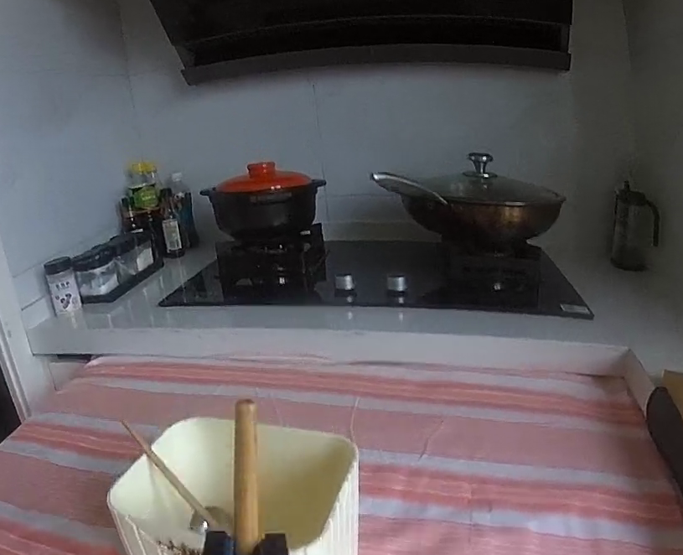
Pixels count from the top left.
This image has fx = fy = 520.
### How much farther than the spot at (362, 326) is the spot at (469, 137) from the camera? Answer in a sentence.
Measured from the camera, the spot at (469, 137) sits behind the spot at (362, 326) by 16.9 inches.

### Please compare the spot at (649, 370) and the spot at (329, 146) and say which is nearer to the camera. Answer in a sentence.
Looking at the spot at (649, 370) and the spot at (329, 146), the camera sits closer to the spot at (649, 370).

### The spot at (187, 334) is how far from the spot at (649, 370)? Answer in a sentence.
Taking depth into account, the spot at (649, 370) and the spot at (187, 334) are 27.1 inches apart.

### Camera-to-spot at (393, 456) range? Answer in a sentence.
The z-distance from the camera to the spot at (393, 456) is 21.1 inches.

